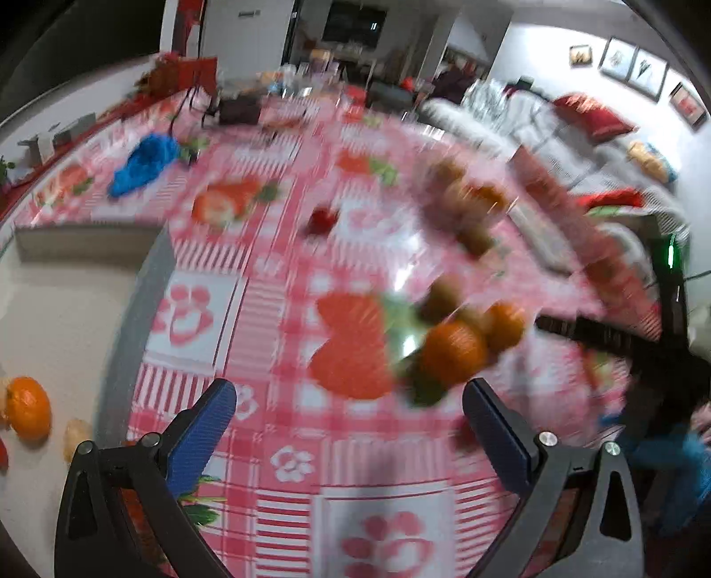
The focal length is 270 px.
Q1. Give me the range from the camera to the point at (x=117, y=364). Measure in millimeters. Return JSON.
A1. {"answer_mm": 88}

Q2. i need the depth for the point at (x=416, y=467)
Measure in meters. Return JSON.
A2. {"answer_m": 0.121}

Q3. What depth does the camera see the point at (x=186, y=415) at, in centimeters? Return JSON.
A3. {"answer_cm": 7.3}

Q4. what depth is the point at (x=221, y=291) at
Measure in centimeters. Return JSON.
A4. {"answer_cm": 15.8}

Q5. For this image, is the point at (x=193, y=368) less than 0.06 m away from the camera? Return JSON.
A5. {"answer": false}

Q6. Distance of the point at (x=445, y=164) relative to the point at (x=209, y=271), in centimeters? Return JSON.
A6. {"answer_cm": 26.8}

